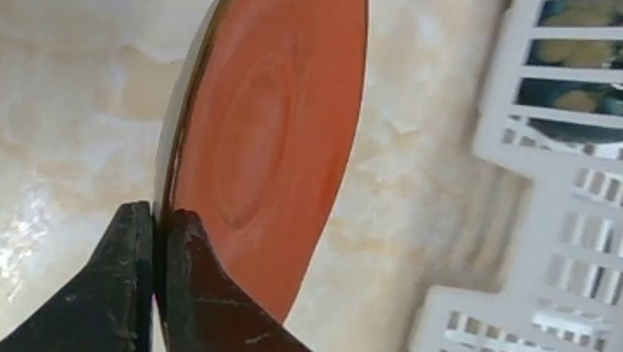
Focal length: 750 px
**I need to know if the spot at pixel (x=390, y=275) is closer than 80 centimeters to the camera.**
yes

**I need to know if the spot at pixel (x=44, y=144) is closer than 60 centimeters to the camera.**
yes

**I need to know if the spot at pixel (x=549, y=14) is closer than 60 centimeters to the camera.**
yes

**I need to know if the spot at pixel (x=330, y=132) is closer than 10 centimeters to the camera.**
no

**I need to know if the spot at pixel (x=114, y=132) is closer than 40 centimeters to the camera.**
yes

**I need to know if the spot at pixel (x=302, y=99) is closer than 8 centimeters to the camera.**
no

